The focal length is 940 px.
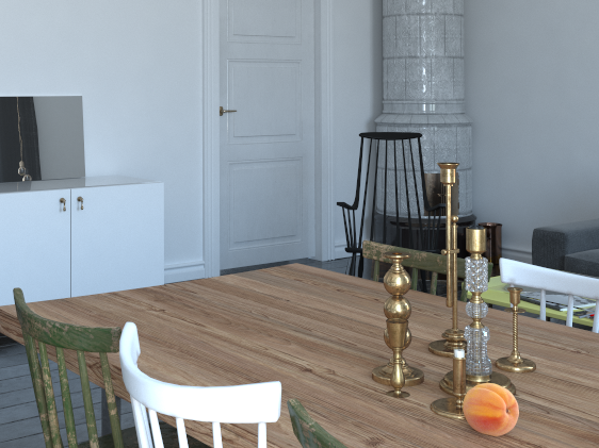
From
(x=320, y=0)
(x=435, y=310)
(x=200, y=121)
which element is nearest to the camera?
(x=435, y=310)

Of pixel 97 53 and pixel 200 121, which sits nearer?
pixel 97 53

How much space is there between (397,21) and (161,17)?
72.8 inches

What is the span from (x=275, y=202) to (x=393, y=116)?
42.7 inches

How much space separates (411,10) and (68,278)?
322cm

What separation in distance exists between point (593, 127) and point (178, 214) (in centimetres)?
285

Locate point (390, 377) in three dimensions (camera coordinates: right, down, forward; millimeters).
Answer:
(173, 289, 1893)

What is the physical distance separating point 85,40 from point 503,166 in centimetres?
323

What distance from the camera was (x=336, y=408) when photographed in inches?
68.8

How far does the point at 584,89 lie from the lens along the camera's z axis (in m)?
6.47

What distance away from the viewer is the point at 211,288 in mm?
2726

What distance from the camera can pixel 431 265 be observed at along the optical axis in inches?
108

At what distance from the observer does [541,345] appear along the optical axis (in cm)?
218

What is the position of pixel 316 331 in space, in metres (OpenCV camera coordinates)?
(0.04, 0.25, 2.28)

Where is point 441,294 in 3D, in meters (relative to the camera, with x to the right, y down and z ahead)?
(0.88, 0.42, 6.04)

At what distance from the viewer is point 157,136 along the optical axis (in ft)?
20.0

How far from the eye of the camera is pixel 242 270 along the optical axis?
22.0 feet

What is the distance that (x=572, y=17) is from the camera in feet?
21.2

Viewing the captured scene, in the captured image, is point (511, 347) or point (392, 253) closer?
point (392, 253)

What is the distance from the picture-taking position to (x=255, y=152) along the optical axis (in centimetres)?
668

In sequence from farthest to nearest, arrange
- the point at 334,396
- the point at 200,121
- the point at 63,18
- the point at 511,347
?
the point at 200,121 → the point at 63,18 → the point at 511,347 → the point at 334,396

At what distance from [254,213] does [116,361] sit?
4758 mm

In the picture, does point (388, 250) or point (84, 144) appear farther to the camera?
point (84, 144)
